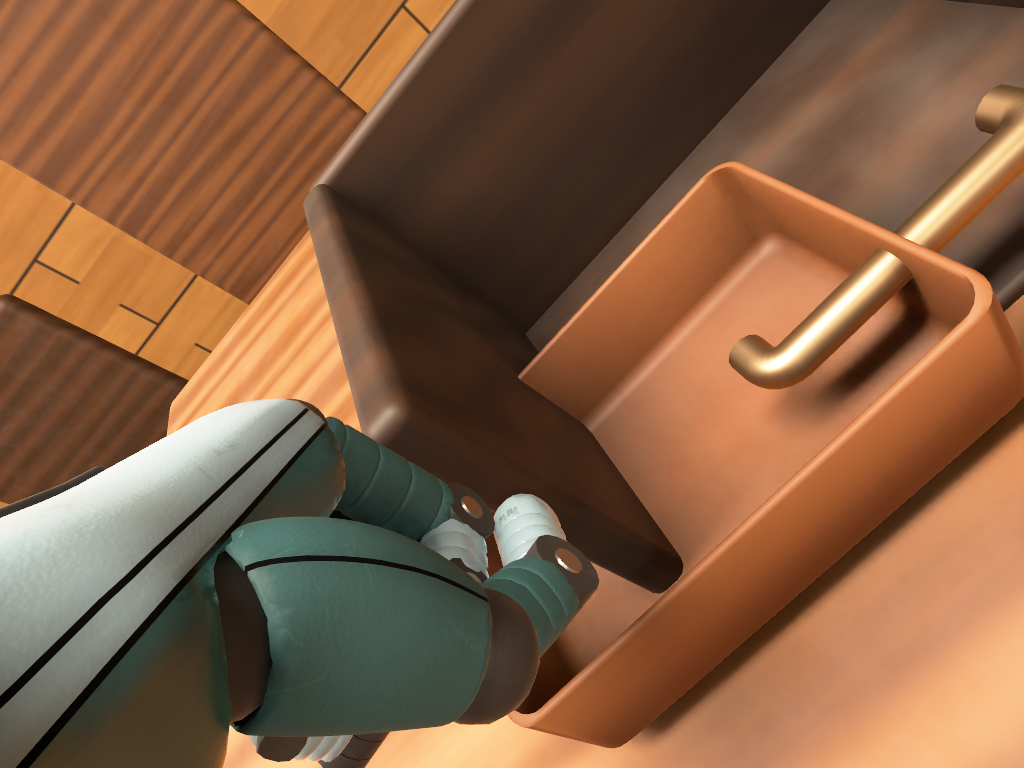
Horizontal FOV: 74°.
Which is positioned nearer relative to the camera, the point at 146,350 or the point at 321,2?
the point at 321,2

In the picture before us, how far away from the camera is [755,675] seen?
19.7cm

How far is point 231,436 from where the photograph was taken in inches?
3.75

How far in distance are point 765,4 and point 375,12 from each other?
2038mm

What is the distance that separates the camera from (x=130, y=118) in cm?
121.9

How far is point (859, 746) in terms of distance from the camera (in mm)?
171

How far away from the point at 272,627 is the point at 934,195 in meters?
0.186

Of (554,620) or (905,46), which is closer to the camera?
(554,620)

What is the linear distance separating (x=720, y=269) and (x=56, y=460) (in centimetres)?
156.5

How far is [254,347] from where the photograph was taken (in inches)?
25.92

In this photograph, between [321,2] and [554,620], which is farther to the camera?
[321,2]

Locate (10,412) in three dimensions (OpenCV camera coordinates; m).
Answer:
(-0.983, 0.056, 1.335)

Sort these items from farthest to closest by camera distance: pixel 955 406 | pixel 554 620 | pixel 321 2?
pixel 321 2 > pixel 955 406 > pixel 554 620

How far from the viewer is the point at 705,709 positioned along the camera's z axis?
0.202 m

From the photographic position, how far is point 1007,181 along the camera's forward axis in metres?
0.171

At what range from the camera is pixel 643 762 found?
20.7 centimetres

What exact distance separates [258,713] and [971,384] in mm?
164

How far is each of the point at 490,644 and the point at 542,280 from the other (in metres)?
0.257

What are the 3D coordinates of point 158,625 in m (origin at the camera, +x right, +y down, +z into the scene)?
(-0.032, 0.022, 0.062)

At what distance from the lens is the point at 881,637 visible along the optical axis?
0.588 ft

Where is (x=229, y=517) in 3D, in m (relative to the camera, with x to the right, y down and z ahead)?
(-0.034, 0.016, 0.081)

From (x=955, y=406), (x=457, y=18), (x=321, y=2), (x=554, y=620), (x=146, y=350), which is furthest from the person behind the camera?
(x=146, y=350)

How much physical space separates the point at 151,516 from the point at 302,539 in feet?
0.053
